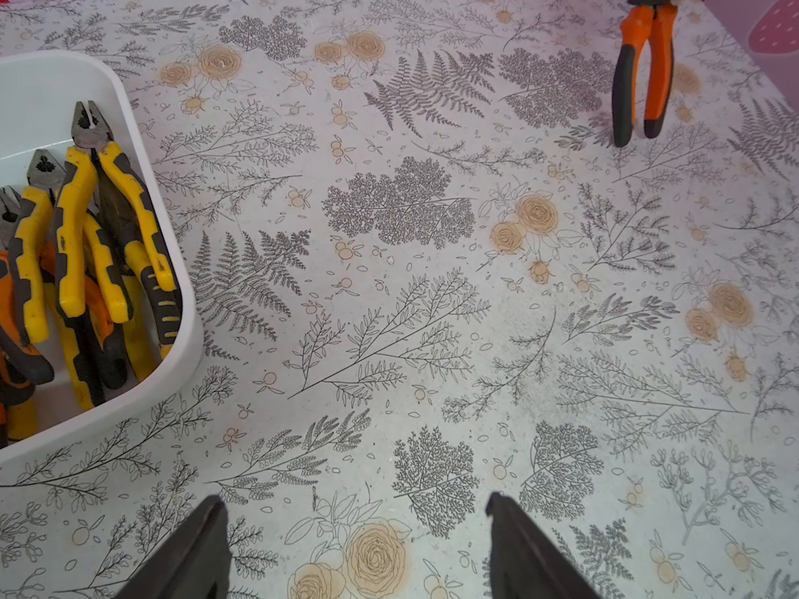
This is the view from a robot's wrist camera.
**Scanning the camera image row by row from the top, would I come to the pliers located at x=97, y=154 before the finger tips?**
yes

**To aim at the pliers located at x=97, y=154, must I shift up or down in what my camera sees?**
up

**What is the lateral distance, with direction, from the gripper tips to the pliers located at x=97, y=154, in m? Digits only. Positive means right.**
-0.186

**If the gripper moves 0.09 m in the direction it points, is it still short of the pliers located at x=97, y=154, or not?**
yes

